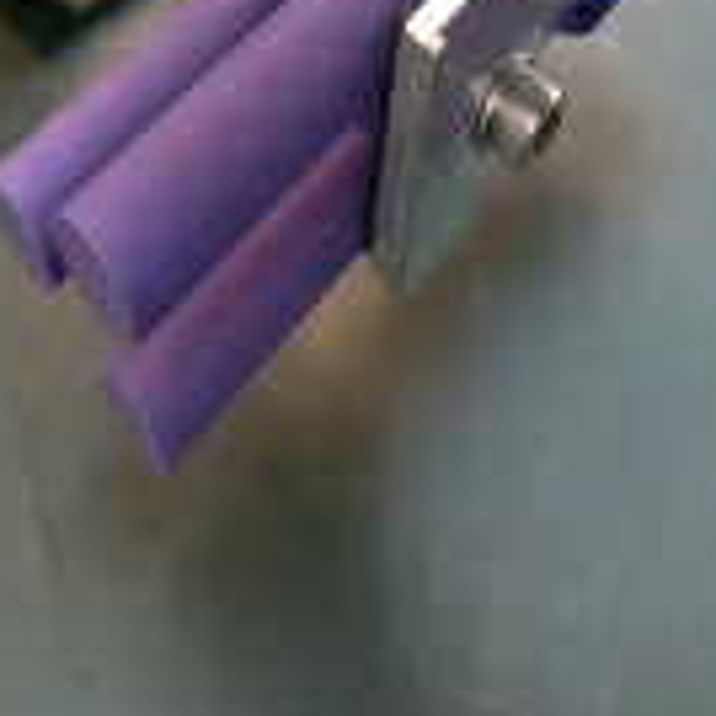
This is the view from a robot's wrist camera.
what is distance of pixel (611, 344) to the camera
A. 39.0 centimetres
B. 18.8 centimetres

B

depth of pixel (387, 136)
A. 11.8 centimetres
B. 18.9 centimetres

A

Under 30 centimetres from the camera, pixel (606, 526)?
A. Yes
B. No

A

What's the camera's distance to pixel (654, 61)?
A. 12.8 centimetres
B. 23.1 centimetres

B

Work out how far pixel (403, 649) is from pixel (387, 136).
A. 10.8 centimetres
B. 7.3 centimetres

B

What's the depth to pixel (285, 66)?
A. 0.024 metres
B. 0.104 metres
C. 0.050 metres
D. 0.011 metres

B

